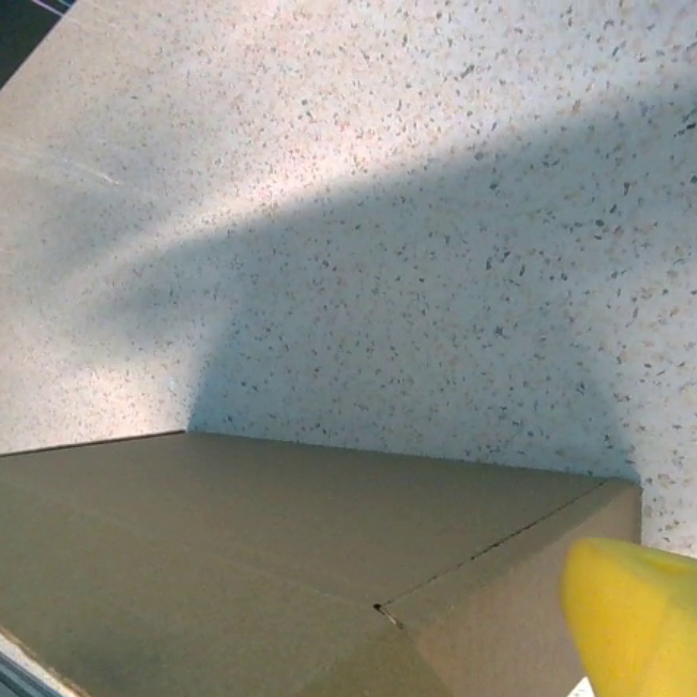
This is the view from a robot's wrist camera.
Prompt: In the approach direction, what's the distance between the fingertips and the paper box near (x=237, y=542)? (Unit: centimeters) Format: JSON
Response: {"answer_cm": 5.0}

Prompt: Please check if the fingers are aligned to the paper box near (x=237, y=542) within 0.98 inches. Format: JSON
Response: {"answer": false}

